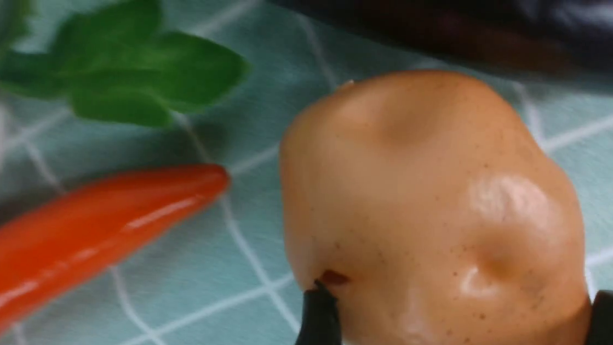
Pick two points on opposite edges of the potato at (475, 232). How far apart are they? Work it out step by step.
Real size ≈ 6.3 cm
Opposite edges: (285, 232), (584, 232)
Size in the image = 584 − 285 = 299 px
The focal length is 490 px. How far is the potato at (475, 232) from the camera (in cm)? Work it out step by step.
Distance = focal length × real size ÷ size in the image = 490 × 6.3 ÷ 299 = 10.3 cm
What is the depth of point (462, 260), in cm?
9.7
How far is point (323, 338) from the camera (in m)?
0.089
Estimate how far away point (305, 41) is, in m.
0.139
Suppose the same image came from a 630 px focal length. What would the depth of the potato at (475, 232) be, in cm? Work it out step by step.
Distance = focal length × real size ÷ size in the image = 630 × 6.3 ÷ 299 = 13.3 cm
